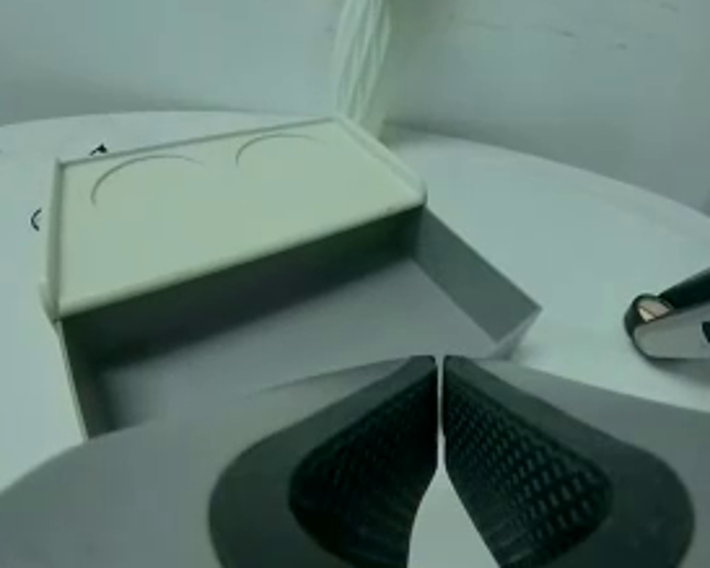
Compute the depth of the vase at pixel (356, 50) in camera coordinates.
0.354m
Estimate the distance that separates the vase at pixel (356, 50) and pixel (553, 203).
0.294m
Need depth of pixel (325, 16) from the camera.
0.410m
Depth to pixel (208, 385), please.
0.244m
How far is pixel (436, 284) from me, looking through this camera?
0.306m
